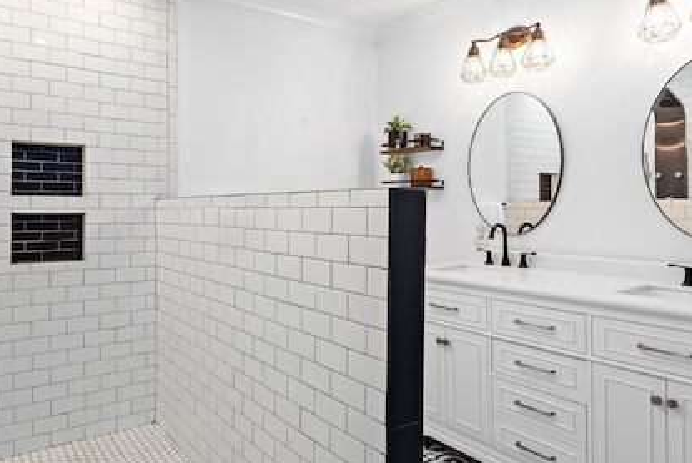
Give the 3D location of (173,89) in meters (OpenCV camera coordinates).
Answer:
(-1.10, -0.91, 3.26)

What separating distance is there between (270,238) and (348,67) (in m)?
2.54

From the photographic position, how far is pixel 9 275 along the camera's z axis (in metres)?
2.71

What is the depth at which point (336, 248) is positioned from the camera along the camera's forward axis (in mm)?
1663

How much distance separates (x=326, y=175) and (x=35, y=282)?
212cm

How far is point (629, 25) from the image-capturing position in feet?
8.95

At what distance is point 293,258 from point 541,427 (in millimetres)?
1416

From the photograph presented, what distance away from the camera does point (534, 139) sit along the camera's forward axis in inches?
124

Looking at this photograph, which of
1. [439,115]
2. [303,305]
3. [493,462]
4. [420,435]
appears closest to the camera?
[420,435]

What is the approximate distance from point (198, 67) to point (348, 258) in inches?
92.0

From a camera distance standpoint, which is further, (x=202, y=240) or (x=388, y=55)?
(x=388, y=55)

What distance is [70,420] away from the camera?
294cm

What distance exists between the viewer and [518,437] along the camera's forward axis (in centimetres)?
254

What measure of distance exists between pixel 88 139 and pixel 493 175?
2.47 meters

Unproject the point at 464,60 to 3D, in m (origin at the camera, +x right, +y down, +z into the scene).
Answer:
(0.78, -1.13, 3.52)

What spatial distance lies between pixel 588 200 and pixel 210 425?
2270 mm

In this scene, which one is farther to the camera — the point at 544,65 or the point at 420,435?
the point at 544,65

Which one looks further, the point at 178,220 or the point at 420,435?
the point at 178,220

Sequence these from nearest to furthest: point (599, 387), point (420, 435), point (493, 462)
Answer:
point (420, 435) < point (599, 387) < point (493, 462)

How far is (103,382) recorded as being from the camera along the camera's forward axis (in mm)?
3038

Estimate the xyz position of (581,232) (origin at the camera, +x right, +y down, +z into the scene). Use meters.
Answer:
(1.27, 0.00, 2.96)

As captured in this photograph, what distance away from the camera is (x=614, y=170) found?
281 cm

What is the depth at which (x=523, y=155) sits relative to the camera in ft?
10.6
